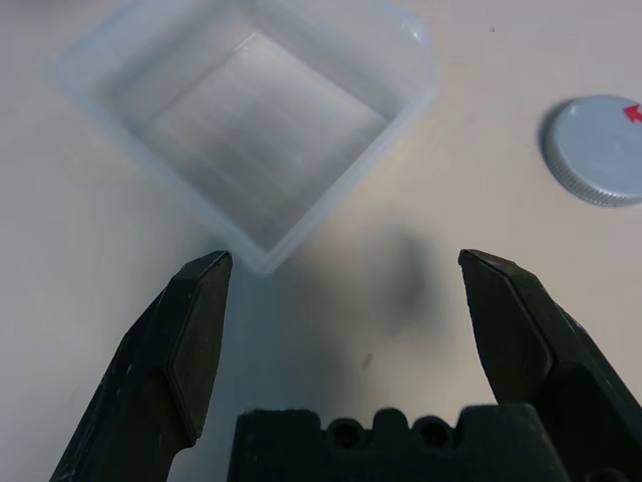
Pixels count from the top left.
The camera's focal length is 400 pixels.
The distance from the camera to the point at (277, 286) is 13.1 cm.
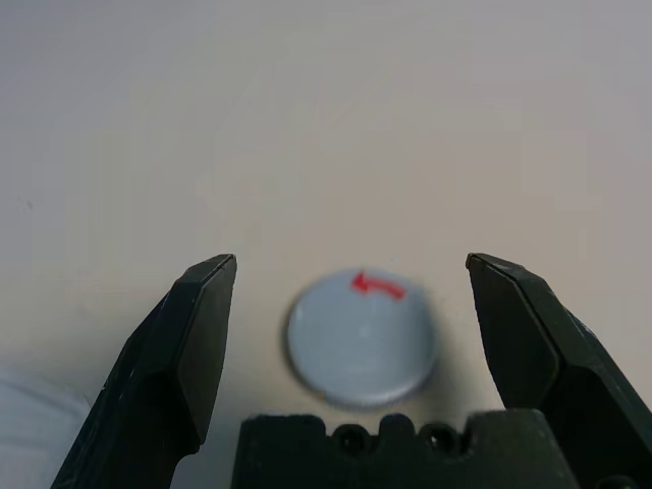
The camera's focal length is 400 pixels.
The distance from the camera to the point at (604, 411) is 6.7 cm.
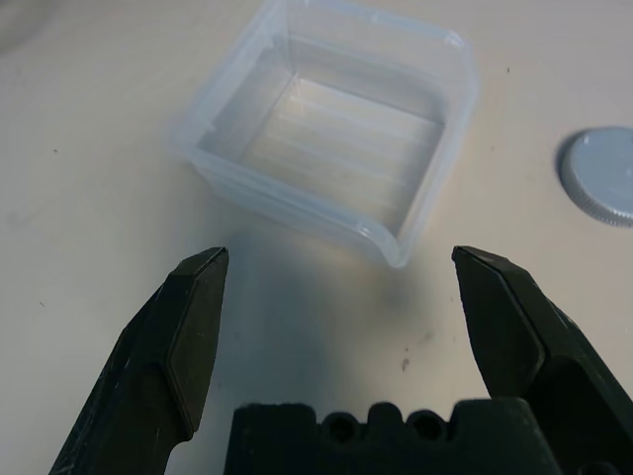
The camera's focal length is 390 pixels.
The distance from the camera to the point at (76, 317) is 15.0 cm.
